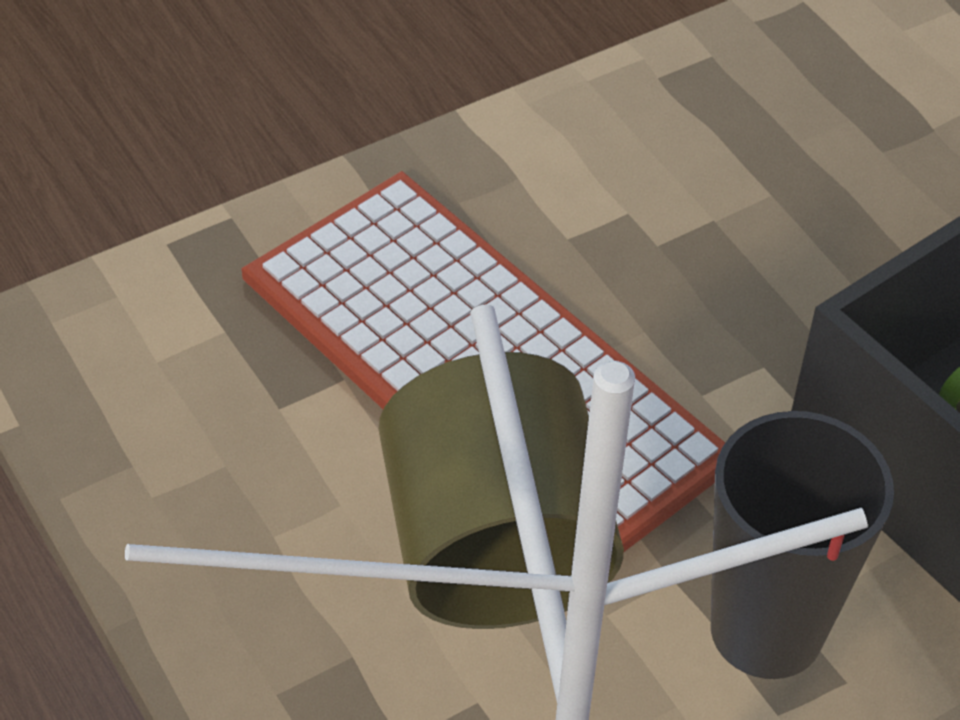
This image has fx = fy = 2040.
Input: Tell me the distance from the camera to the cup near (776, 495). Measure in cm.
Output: 79
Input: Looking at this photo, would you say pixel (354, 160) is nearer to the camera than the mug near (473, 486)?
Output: nope
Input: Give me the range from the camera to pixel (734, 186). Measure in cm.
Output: 133
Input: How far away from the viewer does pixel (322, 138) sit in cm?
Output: 221
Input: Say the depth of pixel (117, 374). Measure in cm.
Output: 122
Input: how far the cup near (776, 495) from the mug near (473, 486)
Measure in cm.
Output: 12
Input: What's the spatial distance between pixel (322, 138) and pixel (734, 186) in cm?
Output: 95
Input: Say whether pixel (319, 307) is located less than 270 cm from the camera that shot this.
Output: yep
